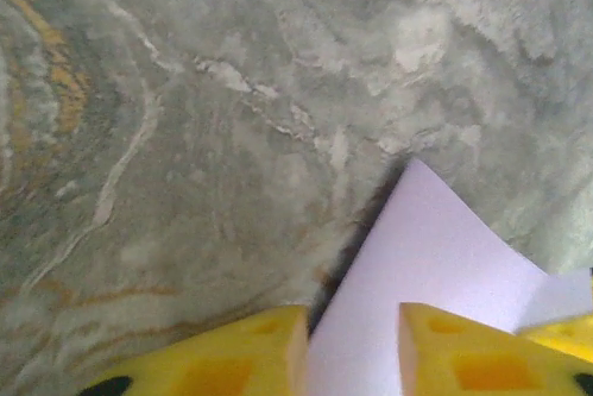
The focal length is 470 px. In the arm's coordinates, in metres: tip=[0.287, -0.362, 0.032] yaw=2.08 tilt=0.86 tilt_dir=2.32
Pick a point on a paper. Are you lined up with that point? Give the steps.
Paper: pixel (428, 251)
Going straight down, the gripper lands at: (299, 302)
Offset right in the picture ≈ 0.043 m
Offset up in the picture ≈ -0.002 m
Picture right, in the arm's axes = (cos(yaw), sin(yaw)) = (cos(2.08), sin(2.08)) = (-0.487, 0.873)
Picture up, in the arm's axes = (-sin(yaw), cos(yaw)) = (-0.873, -0.487)
Move = offset right * picture right + offset up * picture up = 0.043 * (-0.487, 0.873) + (-0.002) * (-0.873, -0.487) = (-0.019, 0.039) m
Goal = tip + move = (0.287, -0.362) + (-0.019, 0.039) = (0.268, -0.323) m
Distance to move = sqrt((-0.019)^2 + 0.039^2) = 0.043 m
Lined up (within 0.02 m)? 0.043 >= 0.02, so no
